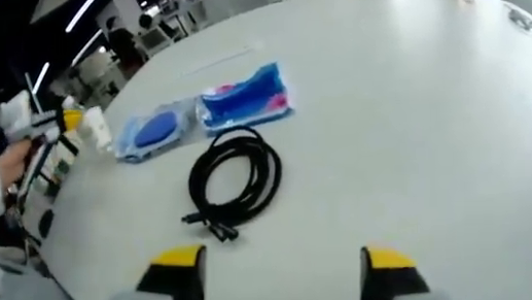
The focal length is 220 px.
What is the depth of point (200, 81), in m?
0.442
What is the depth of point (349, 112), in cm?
23.8
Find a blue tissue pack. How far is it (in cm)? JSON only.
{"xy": [256, 100], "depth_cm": 29.8}
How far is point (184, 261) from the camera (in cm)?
8.6
